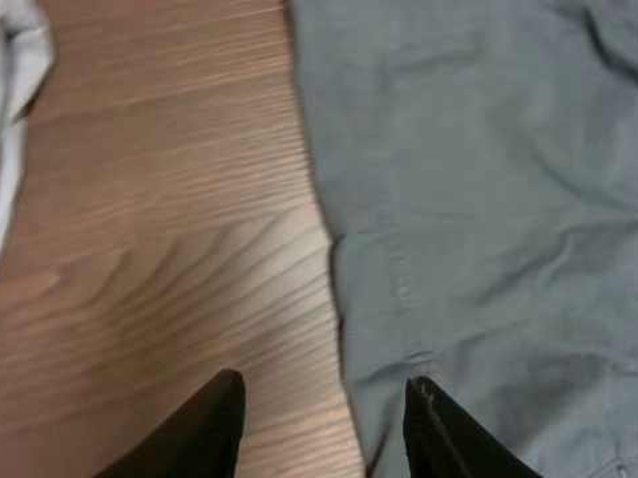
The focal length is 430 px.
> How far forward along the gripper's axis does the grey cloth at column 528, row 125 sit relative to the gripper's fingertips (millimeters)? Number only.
241
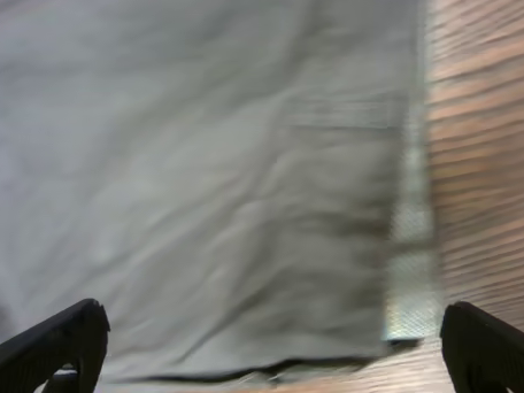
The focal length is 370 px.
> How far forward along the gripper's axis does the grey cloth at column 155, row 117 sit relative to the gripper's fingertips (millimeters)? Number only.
150
